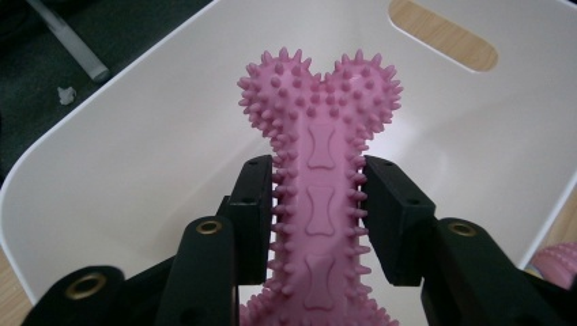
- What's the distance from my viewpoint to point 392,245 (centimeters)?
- The camera is 8 cm from point 392,245.
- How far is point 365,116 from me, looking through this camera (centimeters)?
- Depth: 9 cm.
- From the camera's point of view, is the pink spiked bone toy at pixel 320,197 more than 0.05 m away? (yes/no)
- Yes.
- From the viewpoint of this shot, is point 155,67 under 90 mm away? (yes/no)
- No.
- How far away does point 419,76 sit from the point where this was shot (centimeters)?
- 24 cm from the camera.
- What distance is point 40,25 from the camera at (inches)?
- Estimated at 49 in.
